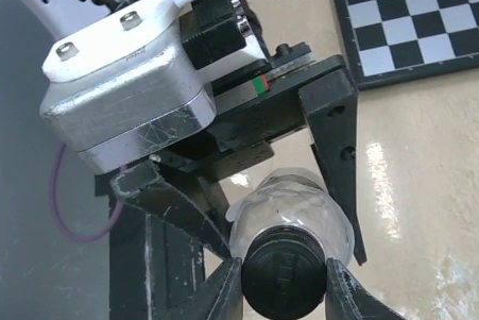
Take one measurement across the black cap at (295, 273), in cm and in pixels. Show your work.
True span ~ 2.8 cm
Edge pixels: (242, 273), (326, 273)
Apparent span = 326 - 242 = 84 px
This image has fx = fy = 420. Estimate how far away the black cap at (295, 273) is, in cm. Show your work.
Distance from the camera = focal length * true span / apparent span = 420 * 2.8 / 84 = 14.0 cm
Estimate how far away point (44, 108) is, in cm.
10.6
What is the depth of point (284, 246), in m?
0.14
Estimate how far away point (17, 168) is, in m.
0.54
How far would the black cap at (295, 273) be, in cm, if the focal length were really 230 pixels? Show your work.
Distance from the camera = focal length * true span / apparent span = 230 * 2.8 / 84 = 7.7 cm
